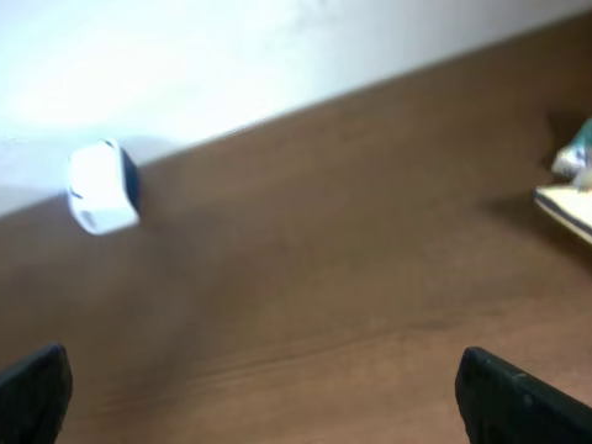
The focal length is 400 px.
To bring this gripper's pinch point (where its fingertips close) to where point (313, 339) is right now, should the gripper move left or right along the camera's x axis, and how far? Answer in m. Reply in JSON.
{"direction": "right", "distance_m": 0.027}

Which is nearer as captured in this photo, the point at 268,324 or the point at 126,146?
the point at 268,324

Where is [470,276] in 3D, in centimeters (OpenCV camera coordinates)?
(18.2, 5.8, 43.7)

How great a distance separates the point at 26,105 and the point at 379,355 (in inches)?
23.71

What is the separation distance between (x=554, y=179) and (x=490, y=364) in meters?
0.48

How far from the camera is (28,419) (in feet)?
0.25

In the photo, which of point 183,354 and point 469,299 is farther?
point 183,354

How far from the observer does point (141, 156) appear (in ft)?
2.23

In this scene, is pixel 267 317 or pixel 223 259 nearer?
pixel 267 317

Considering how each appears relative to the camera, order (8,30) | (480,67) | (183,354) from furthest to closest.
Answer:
(480,67) → (8,30) → (183,354)

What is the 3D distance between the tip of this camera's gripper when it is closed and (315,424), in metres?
0.33

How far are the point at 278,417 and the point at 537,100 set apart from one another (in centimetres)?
52.8

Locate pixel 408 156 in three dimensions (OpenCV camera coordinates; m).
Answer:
(0.153, -0.090, 0.561)

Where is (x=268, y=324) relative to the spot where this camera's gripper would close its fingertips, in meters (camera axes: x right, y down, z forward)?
(-0.024, 0.082, 0.358)

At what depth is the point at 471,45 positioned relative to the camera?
2.171 ft

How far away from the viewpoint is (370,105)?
0.65 m

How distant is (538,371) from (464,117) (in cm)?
35.1

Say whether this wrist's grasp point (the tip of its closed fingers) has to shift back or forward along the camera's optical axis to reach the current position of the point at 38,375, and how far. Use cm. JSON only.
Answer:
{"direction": "back", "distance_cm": 1.7}

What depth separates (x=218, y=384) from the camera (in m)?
0.42

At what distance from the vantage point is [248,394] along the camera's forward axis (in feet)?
1.34

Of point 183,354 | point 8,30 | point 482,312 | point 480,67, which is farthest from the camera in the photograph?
point 480,67

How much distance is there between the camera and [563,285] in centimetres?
41.2

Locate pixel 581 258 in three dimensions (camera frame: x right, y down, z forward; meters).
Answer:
(0.286, 0.037, 0.425)

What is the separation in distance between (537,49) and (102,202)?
69.3cm

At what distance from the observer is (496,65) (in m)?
0.63

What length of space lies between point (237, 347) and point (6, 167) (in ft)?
1.72

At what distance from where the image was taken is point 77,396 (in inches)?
17.59
